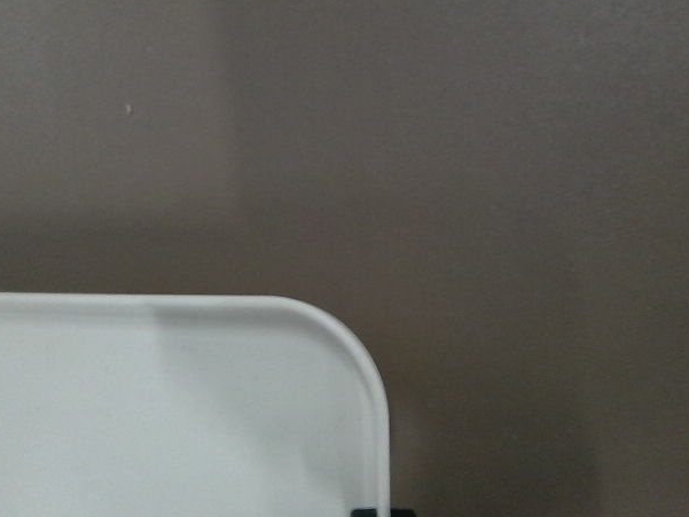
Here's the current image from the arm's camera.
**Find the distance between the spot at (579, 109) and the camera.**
Maybe 16.6 cm.

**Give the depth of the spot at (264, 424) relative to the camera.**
Estimated at 18.6 cm.

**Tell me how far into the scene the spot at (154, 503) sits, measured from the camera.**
Close to 19.2 cm.

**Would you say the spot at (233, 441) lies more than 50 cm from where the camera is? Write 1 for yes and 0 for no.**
0

